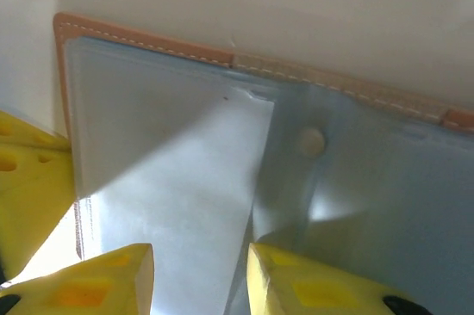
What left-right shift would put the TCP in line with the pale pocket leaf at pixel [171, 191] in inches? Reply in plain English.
Taken left-right from the claw, the pale pocket leaf at pixel [171, 191] is located 0.3 in to the left.
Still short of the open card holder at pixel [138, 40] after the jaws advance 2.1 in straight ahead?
nope
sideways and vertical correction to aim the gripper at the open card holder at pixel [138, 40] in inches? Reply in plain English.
For the TCP to aim directly at the open card holder at pixel [138, 40], the required in-plane correction is 0.7 in to the left and 2.2 in up.
